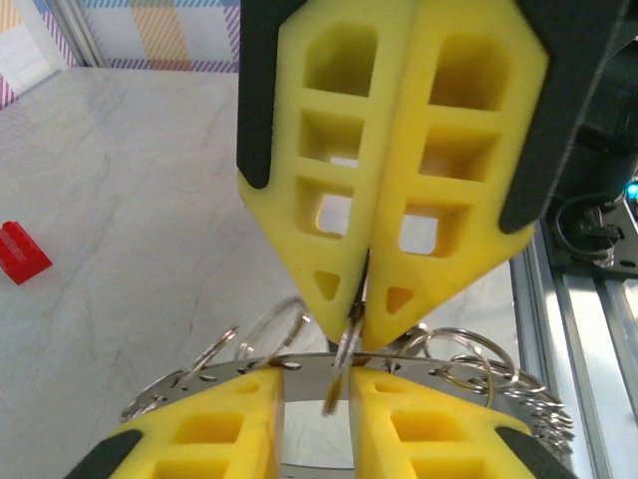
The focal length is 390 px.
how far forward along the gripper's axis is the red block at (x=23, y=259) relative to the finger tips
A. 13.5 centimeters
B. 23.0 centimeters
B.
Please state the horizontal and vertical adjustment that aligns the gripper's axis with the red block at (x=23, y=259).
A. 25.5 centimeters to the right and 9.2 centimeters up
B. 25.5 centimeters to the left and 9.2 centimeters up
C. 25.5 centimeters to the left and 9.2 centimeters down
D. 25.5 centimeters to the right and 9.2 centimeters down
C.
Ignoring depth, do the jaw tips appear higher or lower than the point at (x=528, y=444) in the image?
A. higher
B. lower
A.
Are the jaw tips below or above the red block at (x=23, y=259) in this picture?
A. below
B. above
A.
